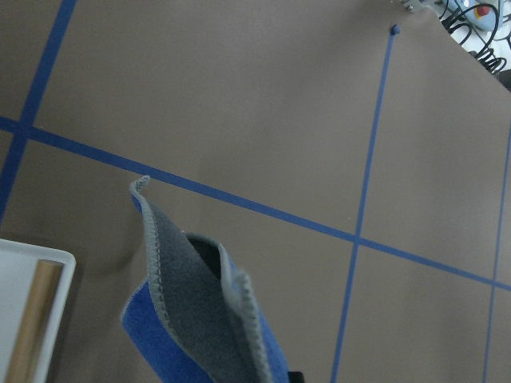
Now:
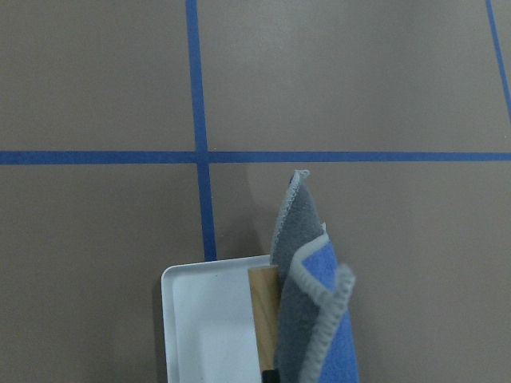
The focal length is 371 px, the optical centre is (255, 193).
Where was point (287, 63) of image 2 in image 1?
[159, 76]
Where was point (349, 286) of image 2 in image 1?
moved
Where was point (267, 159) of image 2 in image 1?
[98, 157]
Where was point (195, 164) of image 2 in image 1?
[11, 134]
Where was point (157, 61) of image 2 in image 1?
[13, 19]
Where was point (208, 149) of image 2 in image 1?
[34, 125]
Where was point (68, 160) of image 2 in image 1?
out of view
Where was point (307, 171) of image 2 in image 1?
[138, 182]
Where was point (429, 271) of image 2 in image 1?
hidden
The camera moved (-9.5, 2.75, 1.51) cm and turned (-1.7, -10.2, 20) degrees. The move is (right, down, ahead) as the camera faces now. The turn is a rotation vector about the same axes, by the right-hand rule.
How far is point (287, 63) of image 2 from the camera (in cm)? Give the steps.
In image 1: (159, 76)
Lens distortion: small
Corrected for the turn = (159, 76) rotated by (1.7, 10.2, -20) degrees = (191, 96)
Shift in x = 191 − 287 = -96 px
Pixels from centre = 191 − 255 = -64 px
Depth = (focal length × move right − pixels from centre × move ahead) ÷ shift = (371 × (-9.5) − (-64) × 1.51) ÷ (-96) = (-3524.5 − (-96.64)) ÷ (-96) = -3427.86 ÷ (-96) = 35.7 cm
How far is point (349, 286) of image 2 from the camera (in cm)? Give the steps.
In image 1: it moved, so can't triangulate
Depth ≈ 14.2 cm
